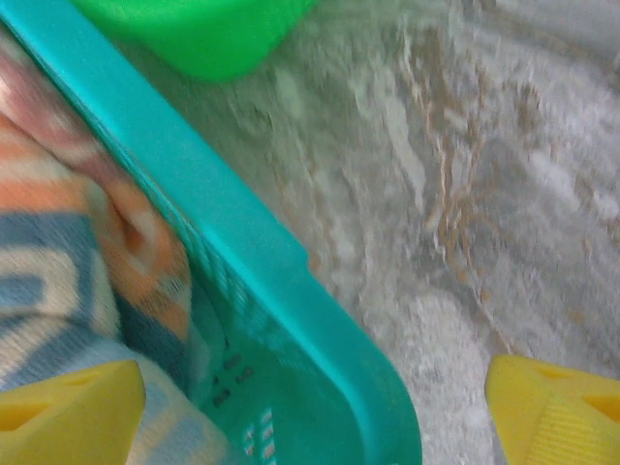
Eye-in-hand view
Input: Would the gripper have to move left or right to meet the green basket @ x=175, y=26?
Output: left
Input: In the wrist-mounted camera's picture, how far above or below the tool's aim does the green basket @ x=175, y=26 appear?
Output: 3.2 in up
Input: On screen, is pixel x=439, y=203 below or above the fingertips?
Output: above
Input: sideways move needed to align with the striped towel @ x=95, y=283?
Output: 2.7 in left
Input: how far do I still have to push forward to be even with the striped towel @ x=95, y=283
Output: 1.3 in
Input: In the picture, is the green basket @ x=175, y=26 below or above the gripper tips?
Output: above
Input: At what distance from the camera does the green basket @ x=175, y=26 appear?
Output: 5.6 in
